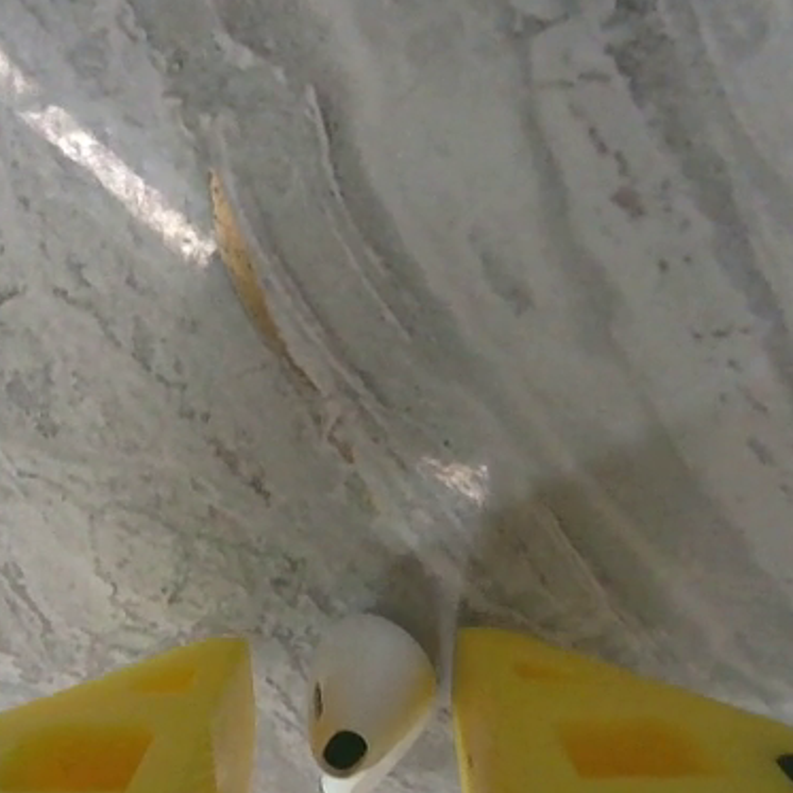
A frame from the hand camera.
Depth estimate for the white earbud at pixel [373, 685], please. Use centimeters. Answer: ~8.7 cm
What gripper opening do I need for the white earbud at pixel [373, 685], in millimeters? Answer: ~13 mm
